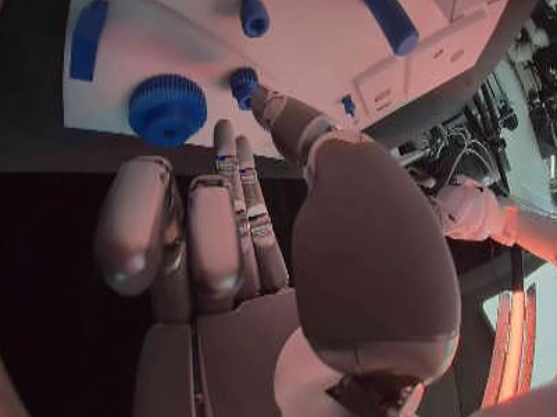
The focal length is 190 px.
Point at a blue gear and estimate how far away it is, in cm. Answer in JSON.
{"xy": [168, 107], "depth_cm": 11.0}
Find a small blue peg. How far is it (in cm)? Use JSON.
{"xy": [243, 82], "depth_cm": 12.5}
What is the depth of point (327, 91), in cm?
19.2
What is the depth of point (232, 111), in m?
0.17
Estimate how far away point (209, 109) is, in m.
0.15
